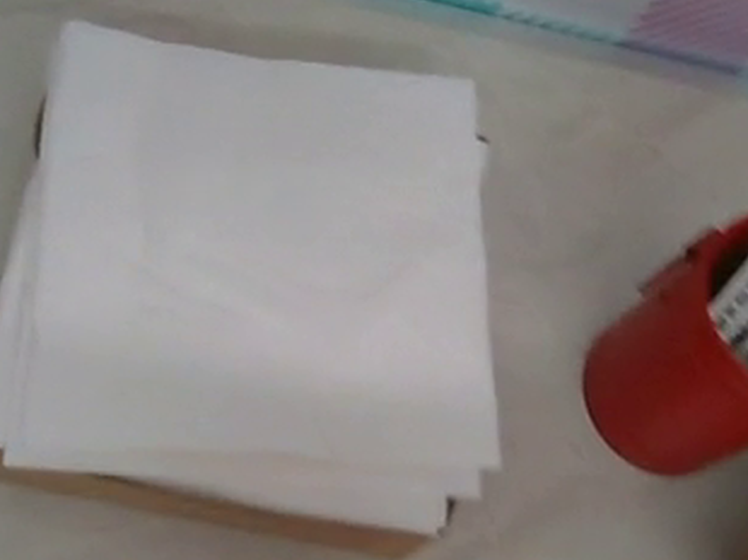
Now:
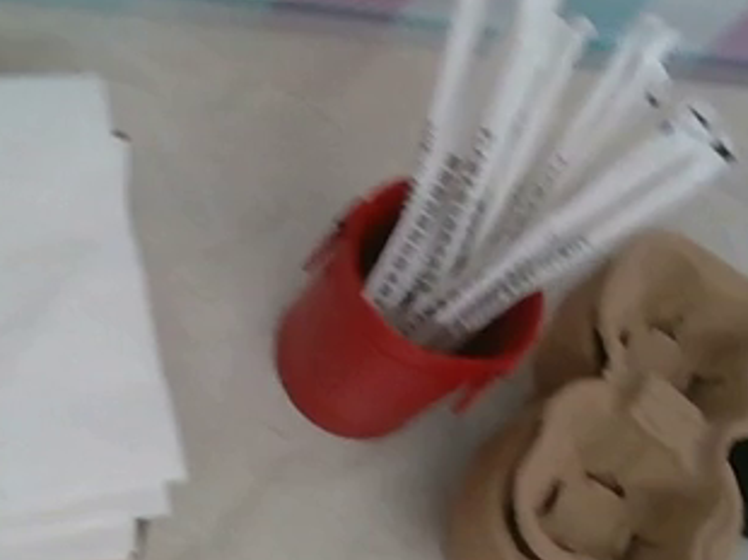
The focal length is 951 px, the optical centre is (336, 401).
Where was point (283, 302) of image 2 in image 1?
[598, 327]
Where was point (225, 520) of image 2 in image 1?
[513, 524]
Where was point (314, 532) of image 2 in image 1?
[598, 555]
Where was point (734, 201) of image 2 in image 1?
out of view
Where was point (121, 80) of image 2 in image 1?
[474, 96]
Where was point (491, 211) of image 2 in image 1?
out of view
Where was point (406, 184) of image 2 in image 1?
out of view
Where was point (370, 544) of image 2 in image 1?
out of view
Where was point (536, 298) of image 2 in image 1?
out of view
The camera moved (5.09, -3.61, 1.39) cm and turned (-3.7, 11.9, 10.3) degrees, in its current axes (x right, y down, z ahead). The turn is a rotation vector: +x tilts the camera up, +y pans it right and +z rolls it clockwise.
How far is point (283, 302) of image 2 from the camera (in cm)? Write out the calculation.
Match in image 1: (598, 327)
Lens distortion: small
With the camera's turn undone = (598, 327) rotated by (3.7, -11.9, -10.3) degrees = (374, 241)
Shift in x = 374 − 283 = 91 px
Pixels from centre = 374 − 336 = 38 px
Depth = (focal length × move right − pixels from centre × move ahead) / shift = (951 × 5.09 − 38 × 1.39) / 91 = (4840.59 − 52.82) / 91 = 4787.77 / 91 = 52.6 cm
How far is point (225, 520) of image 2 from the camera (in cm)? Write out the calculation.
Match in image 1: (513, 524)
Lens distortion: small
With the camera's turn undone = (513, 524) rotated by (3.7, -11.9, -10.3) degrees = (327, 445)
Shift in x = 327 − 225 = 102 px
Pixels from centre = 327 − 336 = -9 px
Depth = (focal length × move right − pixels from centre × move ahead) / shift = (951 × 5.09 − (-9) × 1.39) / 102 = (4840.59 − (-12.51)) / 102 = 4853.1 / 102 = 47.6 cm
